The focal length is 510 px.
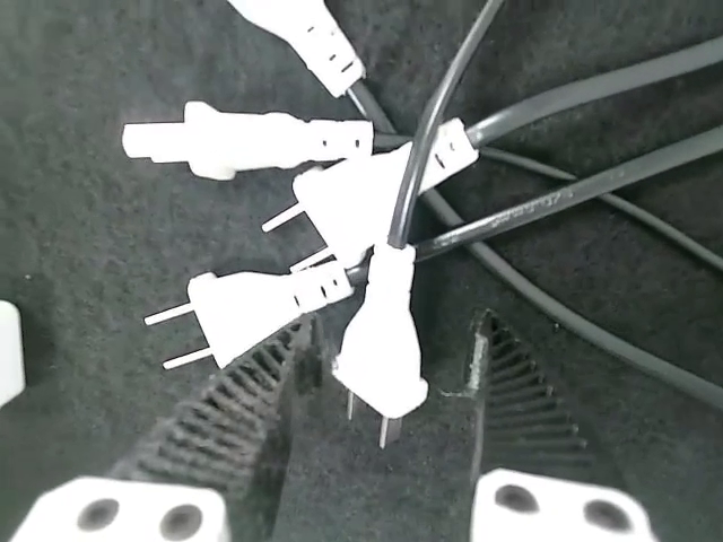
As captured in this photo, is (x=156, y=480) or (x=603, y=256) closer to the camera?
(x=156, y=480)

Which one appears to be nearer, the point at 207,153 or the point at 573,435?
the point at 573,435

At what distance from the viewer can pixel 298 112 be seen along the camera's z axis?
122mm

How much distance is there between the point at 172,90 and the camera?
0.12 metres

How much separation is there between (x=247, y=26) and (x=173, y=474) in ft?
0.31

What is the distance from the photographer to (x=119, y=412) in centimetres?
15.2

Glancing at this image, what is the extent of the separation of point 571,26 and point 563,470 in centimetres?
8.8

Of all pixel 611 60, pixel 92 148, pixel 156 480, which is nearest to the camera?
pixel 156 480

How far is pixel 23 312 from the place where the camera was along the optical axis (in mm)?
147

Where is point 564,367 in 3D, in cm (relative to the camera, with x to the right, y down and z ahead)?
(5.2, 2.6, 12.8)

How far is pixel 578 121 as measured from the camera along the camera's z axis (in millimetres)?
114

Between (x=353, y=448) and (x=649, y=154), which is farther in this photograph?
(x=353, y=448)

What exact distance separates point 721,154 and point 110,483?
0.13 metres

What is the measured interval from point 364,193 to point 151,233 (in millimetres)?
61

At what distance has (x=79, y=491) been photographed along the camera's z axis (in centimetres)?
7.6

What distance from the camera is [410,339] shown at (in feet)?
0.38

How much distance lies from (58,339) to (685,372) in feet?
0.54

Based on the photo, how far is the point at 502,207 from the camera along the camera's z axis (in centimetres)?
12.0

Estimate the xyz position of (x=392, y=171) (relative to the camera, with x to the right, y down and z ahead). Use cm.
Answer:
(0.8, -2.0, 10.9)

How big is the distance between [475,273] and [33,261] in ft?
0.39

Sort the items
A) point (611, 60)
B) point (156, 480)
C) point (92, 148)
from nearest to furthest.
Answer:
1. point (156, 480)
2. point (611, 60)
3. point (92, 148)

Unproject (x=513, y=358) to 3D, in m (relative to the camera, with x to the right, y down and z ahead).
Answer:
(0.033, 0.020, 0.108)

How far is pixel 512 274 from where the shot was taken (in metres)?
0.12
